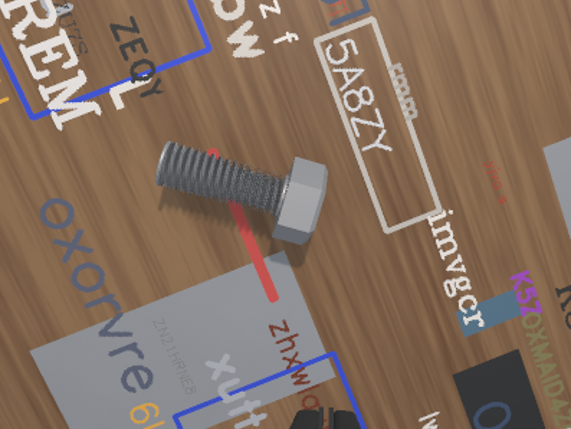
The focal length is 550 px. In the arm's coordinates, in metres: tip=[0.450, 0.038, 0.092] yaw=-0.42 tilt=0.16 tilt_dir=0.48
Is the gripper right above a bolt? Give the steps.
Bolt: pixel (250, 187)
Spot straight below the gripper: (298, 246)
Gap right in the image: about -0.020 m
Gap up in the image: about 0.030 m
Image right, in the arm's axes = (cos(yaw), sin(yaw)) = (cos(-0.42), sin(-0.42)) = (0.913, -0.408)
Image up, in the arm's axes = (-sin(yaw), cos(yaw)) = (0.408, 0.913)
Move = gap right * image right + gap up * image up = -0.020 * (0.913, -0.408) + 0.030 * (0.408, 0.913) = (-0.006, 0.036) m
Goal = tip + move = (0.450, 0.038) + (-0.006, 0.036) = (0.444, 0.074) m
Distance to move = sqrt((-0.006)^2 + 0.036^2) = 0.036 m
Lined up (within 0.02 m)? 0.036 >= 0.02, so no
